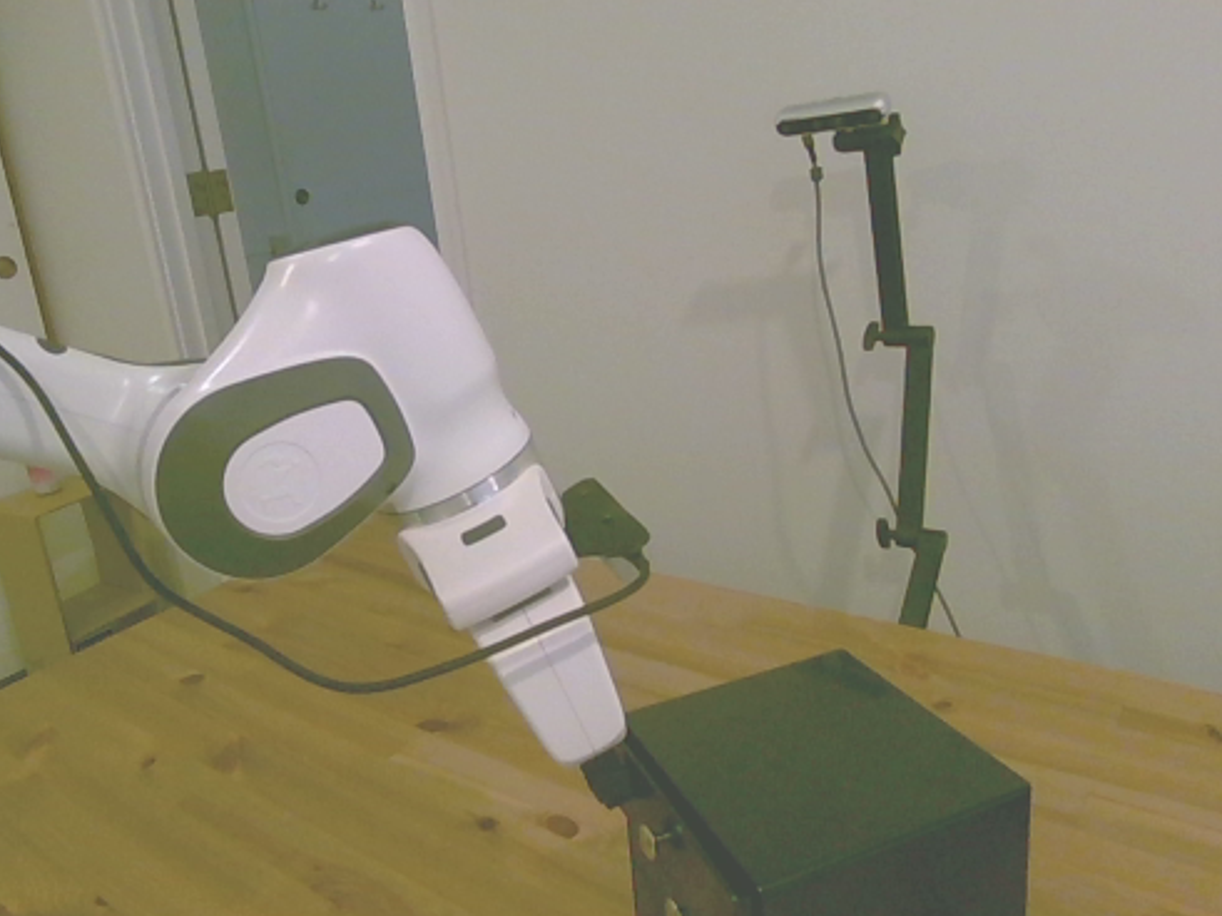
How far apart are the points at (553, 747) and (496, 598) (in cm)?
7.1
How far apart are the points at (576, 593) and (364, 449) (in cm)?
11.3
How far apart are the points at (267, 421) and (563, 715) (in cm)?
17.9
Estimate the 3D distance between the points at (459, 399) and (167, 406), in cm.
12.8
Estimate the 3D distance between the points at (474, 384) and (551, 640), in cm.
12.2
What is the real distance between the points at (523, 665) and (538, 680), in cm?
0.9
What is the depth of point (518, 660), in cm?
42.2
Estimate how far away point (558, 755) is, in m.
0.427
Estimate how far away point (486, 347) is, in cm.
46.8
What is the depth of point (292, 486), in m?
0.403
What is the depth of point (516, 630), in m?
0.425
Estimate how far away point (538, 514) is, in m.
0.446
